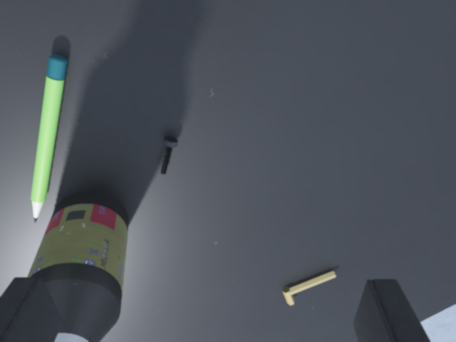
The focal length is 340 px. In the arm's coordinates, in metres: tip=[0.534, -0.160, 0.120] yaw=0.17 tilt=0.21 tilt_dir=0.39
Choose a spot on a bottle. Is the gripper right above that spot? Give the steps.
Bottle: at (85, 263)
Spot straight below the gripper: (175, 112)
Offset right in the picture ≈ -0.058 m
Offset up in the picture ≈ -0.056 m
Picture right, in the arm's axes = (cos(yaw), sin(yaw)) = (cos(0.17), sin(0.17)) = (0.986, 0.169)
Picture up, in the arm's axes = (-sin(yaw), cos(yaw)) = (-0.169, 0.986)
Move = offset right × picture right + offset up × picture up = -0.058 × (0.986, 0.169) + (-0.056) × (-0.169, 0.986) = (-0.048, -0.065) m
Goal = tip + move = (0.534, -0.160) + (-0.048, -0.065) = (0.486, -0.225) m
Distance to move = √((-0.048)² + (-0.065)²) = 0.081 m
Lined up (within 0.02 m)? 0.081 ≥ 0.02, so no
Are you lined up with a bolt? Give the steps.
Bolt: at (169, 145)
Spot straight below the gripper: (175, 112)
Offset right in the picture ≈ -0.006 m
Offset up in the picture ≈ -0.019 m
Picture right, in the arm's axes = (cos(yaw), sin(yaw)) = (cos(0.17), sin(0.17)) = (0.986, 0.169)
Picture up, in the arm's axes = (-sin(yaw), cos(yaw)) = (-0.169, 0.986)
Move = offset right × picture right + offset up × picture up = -0.006 × (0.986, 0.169) + (-0.019) × (-0.169, 0.986) = (-0.003, -0.020) m
Goal = tip + move = (0.534, -0.160) + (-0.003, -0.020) = (0.531, -0.180) m
Distance to move = √((-0.003)² + (-0.020)²) = 0.02022 m
Lined up (within 0.02 m)? 0.02022 ≥ 0.02, so no
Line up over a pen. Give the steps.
Pen: at (47, 130)
Spot straight below the gripper: (175, 112)
Offset right in the picture ≈ -0.077 m
Offset up in the picture ≈ -0.001 m
Picture right, in the arm's axes = (cos(yaw), sin(yaw)) = (cos(0.17), sin(0.17)) = (0.986, 0.169)
Picture up, in the arm's axes = (-sin(yaw), cos(yaw)) = (-0.169, 0.986)
Move = offset right × picture right + offset up × picture up = -0.077 × (0.986, 0.169) + (-0.001) × (-0.169, 0.986) = (-0.076, -0.014) m
Goal = tip + move = (0.534, -0.160) + (-0.076, -0.014) = (0.458, -0.174) m
Distance to move = √((-0.076)² + (-0.014)²) = 0.077 m
Lined up already (within 0.02 m)? 0.077 ≥ 0.02, so no
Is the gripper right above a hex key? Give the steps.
Hex key: at (306, 285)
Spot straight below the gripper: (175, 112)
Offset right in the picture ≈ 0.109 m
Offset up in the picture ≈ -0.187 m
Picture right, in the arm's axes = (cos(yaw), sin(yaw)) = (cos(0.17), sin(0.17)) = (0.986, 0.169)
Picture up, in the arm's axes = (-sin(yaw), cos(yaw)) = (-0.169, 0.986)
Move = offset right × picture right + offset up × picture up = 0.109 × (0.986, 0.169) + (-0.187) × (-0.169, 0.986) = (0.139, -0.166) m
Goal = tip + move = (0.534, -0.160) + (0.139, -0.166) = (0.673, -0.326) m
Distance to move = √(0.139² + (-0.166)²) = 0.217 m
Lined up (within 0.02 m)? 0.217 ≥ 0.02, so no
